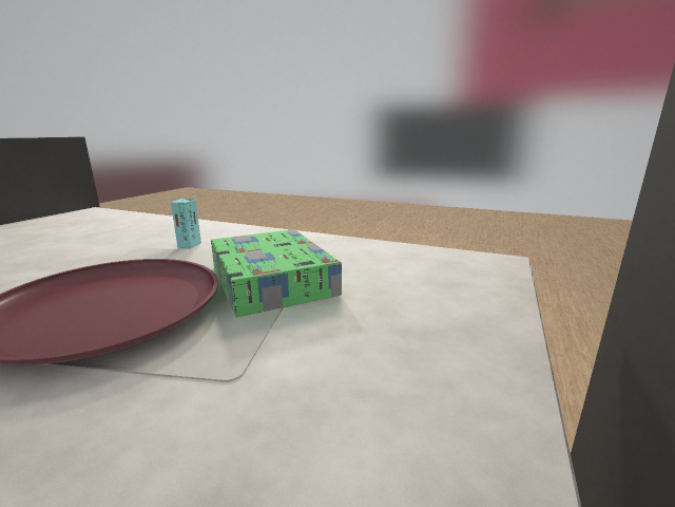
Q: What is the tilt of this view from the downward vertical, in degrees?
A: 71
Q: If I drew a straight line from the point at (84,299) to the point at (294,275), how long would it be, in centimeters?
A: 22
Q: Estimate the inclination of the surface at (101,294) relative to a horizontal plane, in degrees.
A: 0
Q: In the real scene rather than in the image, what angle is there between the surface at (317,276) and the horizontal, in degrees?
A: 90
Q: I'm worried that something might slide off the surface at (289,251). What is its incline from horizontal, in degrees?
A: 0
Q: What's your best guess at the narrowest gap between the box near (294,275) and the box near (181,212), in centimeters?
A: 11
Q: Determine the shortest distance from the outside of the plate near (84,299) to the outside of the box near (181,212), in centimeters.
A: 10
